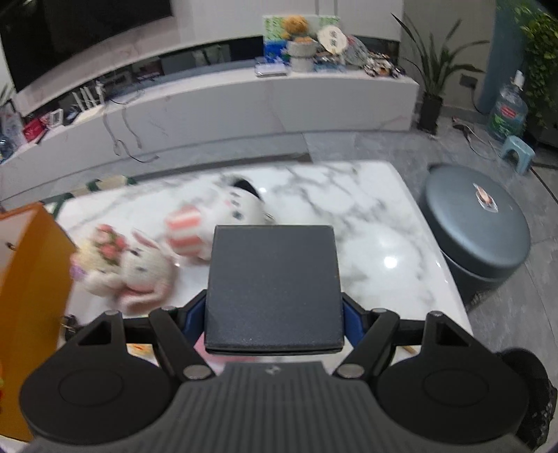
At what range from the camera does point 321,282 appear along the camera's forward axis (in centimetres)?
11.5

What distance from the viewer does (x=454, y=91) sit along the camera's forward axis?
1.134m

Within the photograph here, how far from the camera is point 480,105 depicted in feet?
3.735

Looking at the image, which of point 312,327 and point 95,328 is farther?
point 312,327

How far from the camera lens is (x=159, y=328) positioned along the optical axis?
7.8 cm

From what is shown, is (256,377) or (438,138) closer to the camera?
(256,377)

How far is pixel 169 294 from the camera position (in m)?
0.277

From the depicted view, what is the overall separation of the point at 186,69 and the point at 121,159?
24.79 inches

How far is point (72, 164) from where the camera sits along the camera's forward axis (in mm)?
1279

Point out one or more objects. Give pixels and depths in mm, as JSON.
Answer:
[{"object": "marble table", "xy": [376, 244], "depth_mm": 293}, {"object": "grey stool", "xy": [477, 230], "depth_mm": 297}, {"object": "dark grey flat box", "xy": [273, 285], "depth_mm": 114}]

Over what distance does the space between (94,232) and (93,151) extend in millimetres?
1402

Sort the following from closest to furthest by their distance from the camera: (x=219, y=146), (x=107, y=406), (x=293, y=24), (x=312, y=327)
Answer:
(x=107, y=406), (x=312, y=327), (x=293, y=24), (x=219, y=146)

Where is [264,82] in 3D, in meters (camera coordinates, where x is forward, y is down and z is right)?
(1.004, -0.684, -0.036)

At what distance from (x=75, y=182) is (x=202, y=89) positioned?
1003 mm

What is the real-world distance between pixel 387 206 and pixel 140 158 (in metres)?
1.375

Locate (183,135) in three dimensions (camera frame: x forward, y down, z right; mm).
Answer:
(1216, -531, -449)

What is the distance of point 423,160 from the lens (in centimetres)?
100.7

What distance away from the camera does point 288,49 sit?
0.956 m
